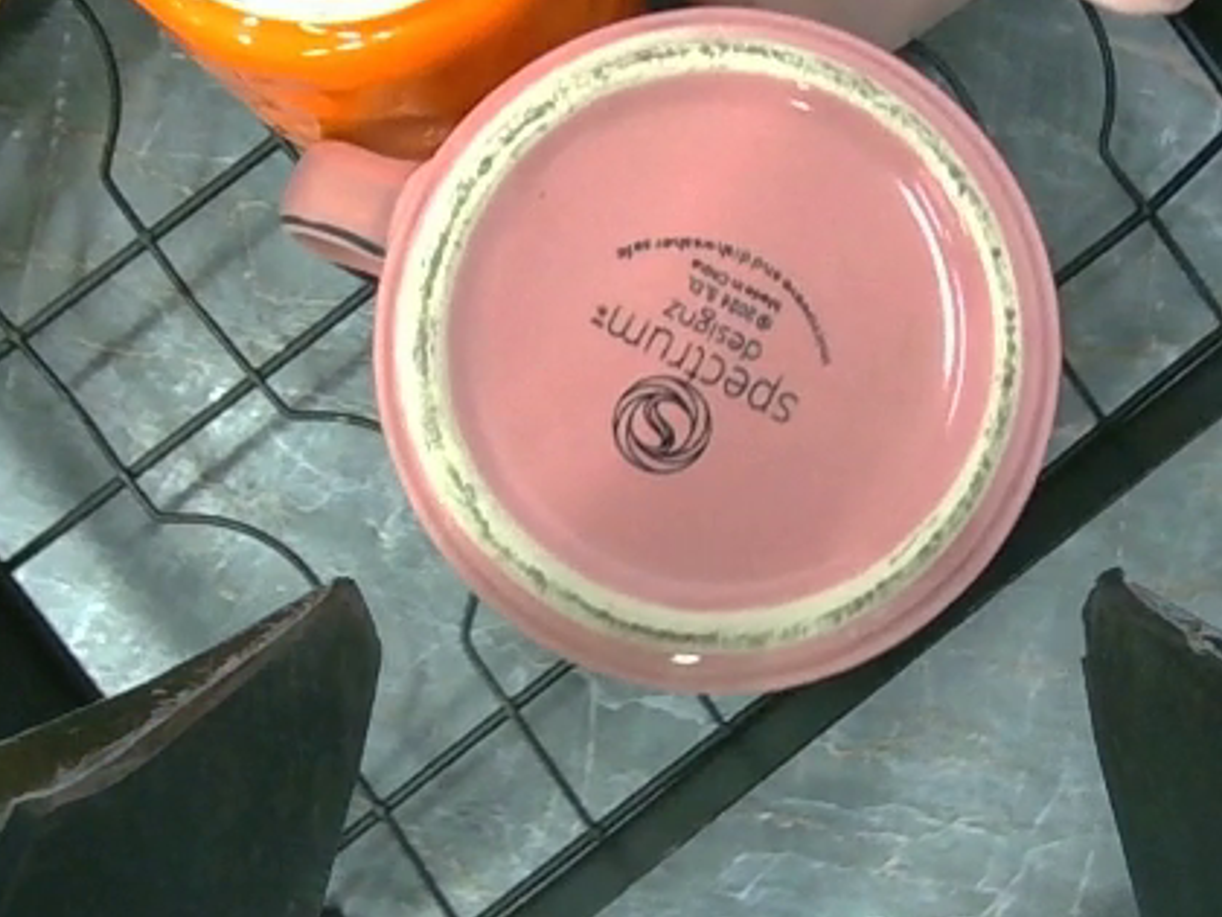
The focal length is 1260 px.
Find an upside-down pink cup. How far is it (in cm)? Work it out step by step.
Location: (714, 333)
Edges: (476, 108), (959, 592)
Apparent size = sqrt((959 - 476)^2 + (592 - 108)^2) = 684 px
Physical size: about 8.3 cm
Depth = focal length * physical size / apparent size = 1260 * 8.3 / 684 = 15.3 cm
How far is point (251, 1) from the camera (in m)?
0.181
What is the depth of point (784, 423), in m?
0.159
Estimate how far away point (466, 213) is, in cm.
15.2
